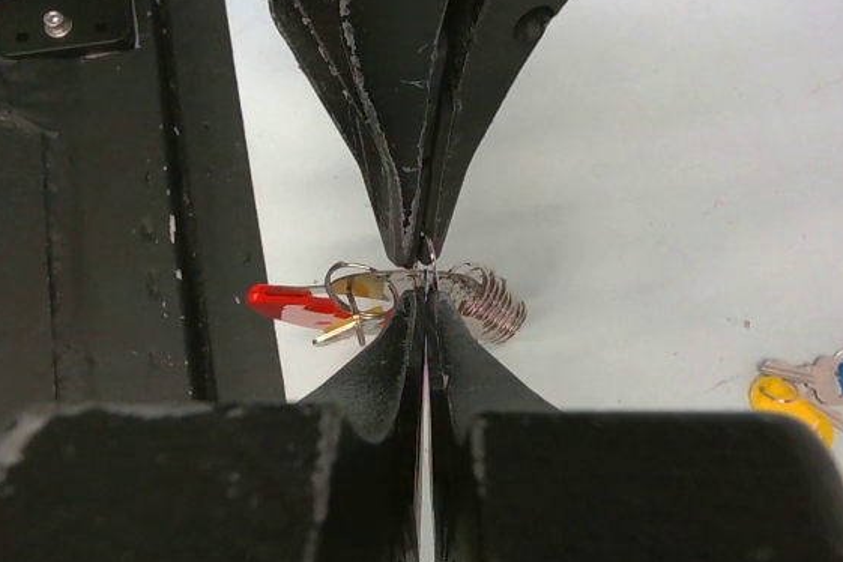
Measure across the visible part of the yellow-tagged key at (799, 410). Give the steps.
Real size: about 4.7 cm
Opposite edges: (751, 386), (833, 427)
Size in pixels = sqrt((833 - 751)^2 + (427 - 386)^2) = 92 px
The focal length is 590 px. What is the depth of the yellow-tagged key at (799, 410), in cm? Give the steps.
Depth = focal length * real size / size in pixels = 590 * 4.7 / 92 = 30.1 cm
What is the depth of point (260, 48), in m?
0.34
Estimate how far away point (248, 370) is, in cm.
29.1
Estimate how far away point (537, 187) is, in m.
0.33
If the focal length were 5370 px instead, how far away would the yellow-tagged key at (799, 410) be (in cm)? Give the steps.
Depth = focal length * real size / size in pixels = 5370 * 4.7 / 92 = 274.3 cm
